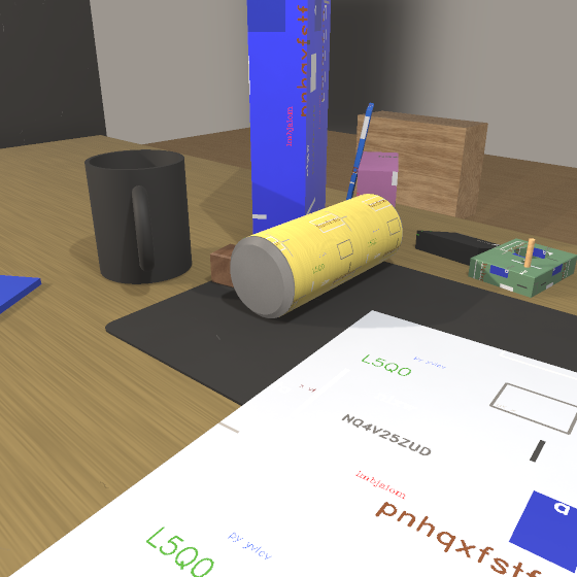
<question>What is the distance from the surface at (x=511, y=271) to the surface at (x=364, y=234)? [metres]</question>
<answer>0.107</answer>
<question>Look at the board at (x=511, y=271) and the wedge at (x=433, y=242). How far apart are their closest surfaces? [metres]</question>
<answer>0.005</answer>
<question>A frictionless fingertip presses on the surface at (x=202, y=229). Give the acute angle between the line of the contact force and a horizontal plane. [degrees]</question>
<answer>90</answer>
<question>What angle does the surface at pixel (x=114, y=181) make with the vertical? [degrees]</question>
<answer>0</answer>
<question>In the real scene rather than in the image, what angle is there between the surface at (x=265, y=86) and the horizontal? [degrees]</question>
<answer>90</answer>
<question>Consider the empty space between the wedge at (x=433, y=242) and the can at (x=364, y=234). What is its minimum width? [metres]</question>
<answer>0.044</answer>
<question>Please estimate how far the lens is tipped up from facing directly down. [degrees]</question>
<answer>66</answer>
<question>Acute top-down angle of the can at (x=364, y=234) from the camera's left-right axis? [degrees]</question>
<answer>50</answer>
